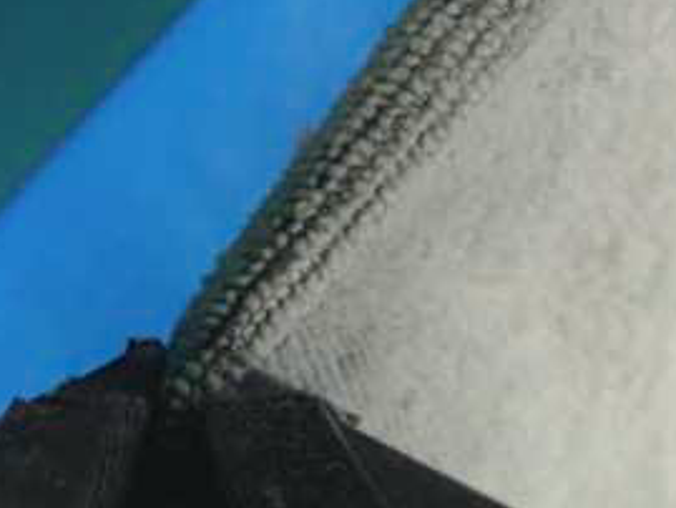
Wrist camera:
**Estimate how far the point at [252, 86] lies from the point at [255, 101] in the physical scene. Use centimetres. Leave out the unit.**
0.4

**At what distance from the camera does the point at [277, 144] appear (centimetres)? Leave out the unit.**
42.2

**Based on this photo, what's the distance between the point at [71, 230] and the point at [194, 79] (centimetres)? Leave out the unit.**
5.4

